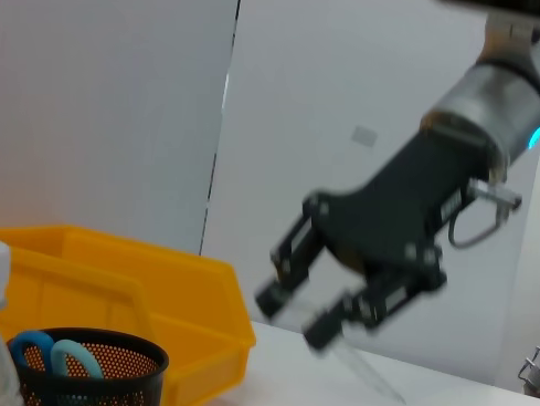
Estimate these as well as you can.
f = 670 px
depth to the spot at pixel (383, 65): 0.841 m.
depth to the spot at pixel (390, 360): 0.810 m.
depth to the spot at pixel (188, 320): 0.589 m.
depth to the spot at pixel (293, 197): 0.881 m.
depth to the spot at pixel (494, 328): 0.803 m.
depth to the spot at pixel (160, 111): 0.776 m.
